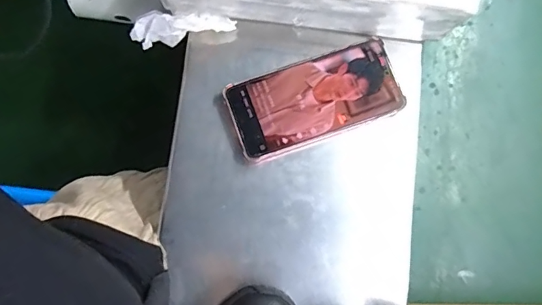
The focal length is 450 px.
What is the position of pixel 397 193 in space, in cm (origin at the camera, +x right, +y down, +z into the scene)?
(12.2, 4.0, 44.1)

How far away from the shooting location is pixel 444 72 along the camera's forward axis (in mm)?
489

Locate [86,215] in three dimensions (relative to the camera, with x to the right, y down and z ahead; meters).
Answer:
(-0.163, 0.056, 0.398)

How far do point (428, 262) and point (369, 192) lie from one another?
0.310 feet

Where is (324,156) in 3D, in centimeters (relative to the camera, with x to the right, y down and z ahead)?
(5.1, 0.4, 44.1)

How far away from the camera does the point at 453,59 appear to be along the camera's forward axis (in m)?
0.491

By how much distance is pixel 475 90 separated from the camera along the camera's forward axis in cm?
48.7

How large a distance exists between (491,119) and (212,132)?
290 mm

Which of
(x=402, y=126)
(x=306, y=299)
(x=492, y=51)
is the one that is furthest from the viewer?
(x=492, y=51)

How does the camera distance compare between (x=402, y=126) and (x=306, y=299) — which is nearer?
(x=306, y=299)

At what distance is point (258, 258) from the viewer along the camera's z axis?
16.53 inches

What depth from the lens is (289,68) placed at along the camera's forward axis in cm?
44.2

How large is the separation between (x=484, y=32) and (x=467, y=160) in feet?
0.479

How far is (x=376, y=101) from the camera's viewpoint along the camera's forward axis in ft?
1.438

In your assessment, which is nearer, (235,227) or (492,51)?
(235,227)

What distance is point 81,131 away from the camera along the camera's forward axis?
50.76 inches

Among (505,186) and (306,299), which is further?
(505,186)

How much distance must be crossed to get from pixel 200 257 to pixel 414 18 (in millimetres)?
302

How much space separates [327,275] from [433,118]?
0.655 feet

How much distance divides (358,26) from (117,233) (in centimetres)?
30.4

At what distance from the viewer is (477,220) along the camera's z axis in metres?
0.458

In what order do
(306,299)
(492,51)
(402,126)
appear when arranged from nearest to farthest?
(306,299) → (402,126) → (492,51)

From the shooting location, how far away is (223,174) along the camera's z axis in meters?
0.435
